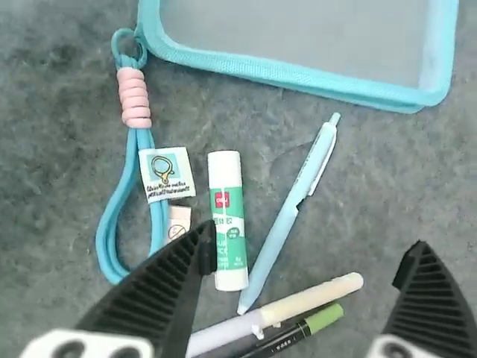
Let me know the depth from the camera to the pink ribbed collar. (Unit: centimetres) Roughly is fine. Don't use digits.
nineteen centimetres
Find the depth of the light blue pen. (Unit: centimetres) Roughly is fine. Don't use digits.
twenty-one centimetres
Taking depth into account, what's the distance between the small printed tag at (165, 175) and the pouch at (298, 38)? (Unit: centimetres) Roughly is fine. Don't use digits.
thirteen centimetres
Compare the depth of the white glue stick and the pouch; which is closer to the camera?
the white glue stick
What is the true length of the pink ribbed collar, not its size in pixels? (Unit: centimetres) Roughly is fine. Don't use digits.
three centimetres
